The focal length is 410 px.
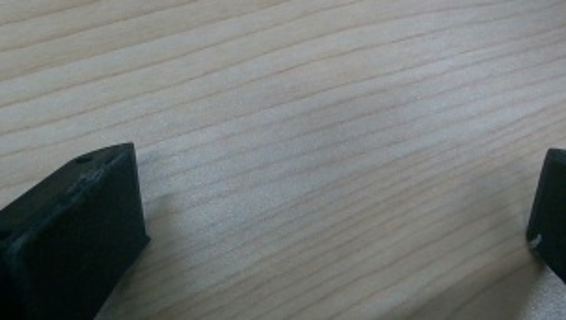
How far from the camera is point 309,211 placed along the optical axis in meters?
0.104

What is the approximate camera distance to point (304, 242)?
101 millimetres

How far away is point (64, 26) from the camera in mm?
129

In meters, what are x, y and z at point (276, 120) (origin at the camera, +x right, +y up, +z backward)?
(-0.002, 0.011, -0.114)

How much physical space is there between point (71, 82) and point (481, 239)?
4.79 inches

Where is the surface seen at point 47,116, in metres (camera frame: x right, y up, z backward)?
(-0.067, 0.013, -0.117)

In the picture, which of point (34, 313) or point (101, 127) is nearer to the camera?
point (34, 313)

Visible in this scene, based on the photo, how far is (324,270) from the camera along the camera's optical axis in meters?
0.098

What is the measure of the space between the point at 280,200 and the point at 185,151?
1.16 inches

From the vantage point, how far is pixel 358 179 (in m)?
0.107

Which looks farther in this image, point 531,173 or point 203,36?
point 203,36

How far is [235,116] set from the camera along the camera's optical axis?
0.115 m

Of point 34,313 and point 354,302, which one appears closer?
point 34,313

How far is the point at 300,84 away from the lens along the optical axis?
4.66 inches

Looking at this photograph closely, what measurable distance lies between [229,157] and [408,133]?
50 millimetres

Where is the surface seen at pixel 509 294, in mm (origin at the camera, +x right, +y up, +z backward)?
(54, -32, -94)

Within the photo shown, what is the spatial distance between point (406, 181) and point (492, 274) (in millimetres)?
30

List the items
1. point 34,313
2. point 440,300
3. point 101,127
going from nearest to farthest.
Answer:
point 34,313, point 440,300, point 101,127

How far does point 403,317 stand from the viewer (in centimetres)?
9.3

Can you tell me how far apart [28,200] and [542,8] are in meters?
0.151

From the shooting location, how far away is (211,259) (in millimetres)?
100

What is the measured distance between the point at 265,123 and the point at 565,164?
0.071 m

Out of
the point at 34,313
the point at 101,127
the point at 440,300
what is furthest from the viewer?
the point at 101,127
